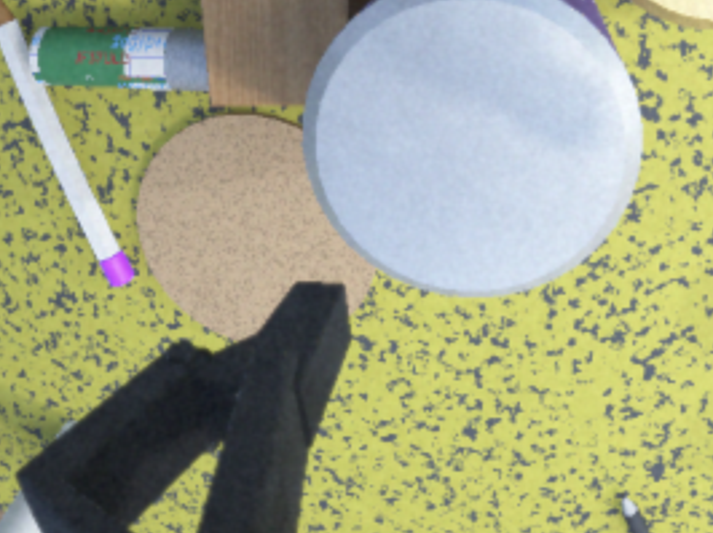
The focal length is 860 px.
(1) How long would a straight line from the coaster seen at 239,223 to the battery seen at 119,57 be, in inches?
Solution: 3
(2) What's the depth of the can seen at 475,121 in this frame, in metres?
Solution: 0.17
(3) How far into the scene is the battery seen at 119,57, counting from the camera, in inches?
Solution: 11
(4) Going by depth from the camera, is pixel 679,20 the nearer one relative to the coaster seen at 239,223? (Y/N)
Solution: Y
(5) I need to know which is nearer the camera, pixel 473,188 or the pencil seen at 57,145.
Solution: pixel 473,188
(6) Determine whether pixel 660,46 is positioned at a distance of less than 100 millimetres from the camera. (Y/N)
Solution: N
